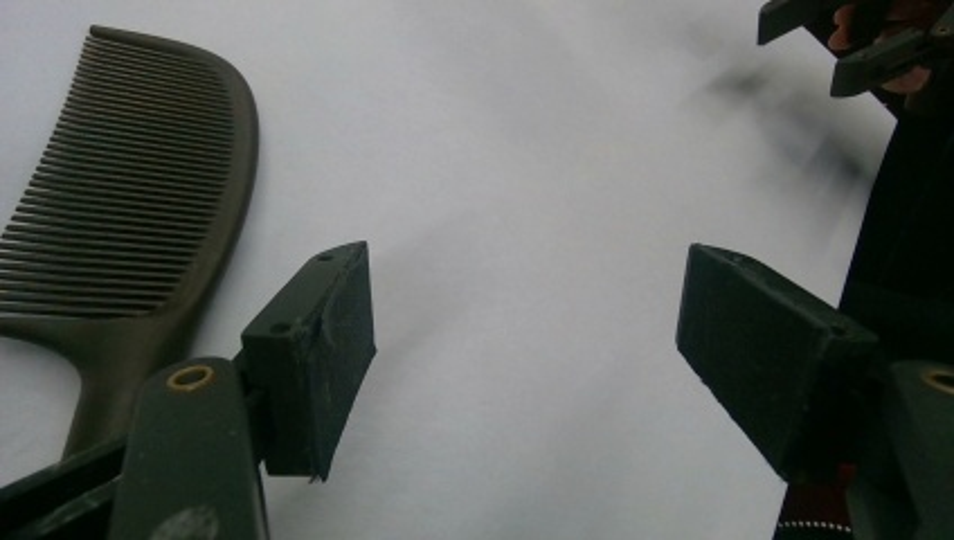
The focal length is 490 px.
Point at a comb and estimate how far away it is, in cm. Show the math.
Pixel: (120, 235)
Opposite edges: (21, 203), (213, 285)
Apparent span = sqrt((213 - 21)^2 + (285 - 203)^2) = 209 px
Physical span ≈ 5.2 cm
Distance from the camera = focal length * physical span / apparent span = 490 * 5.2 / 209 = 12.2 cm
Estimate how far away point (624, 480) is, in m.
0.17
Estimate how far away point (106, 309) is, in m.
0.12
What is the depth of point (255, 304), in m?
0.14
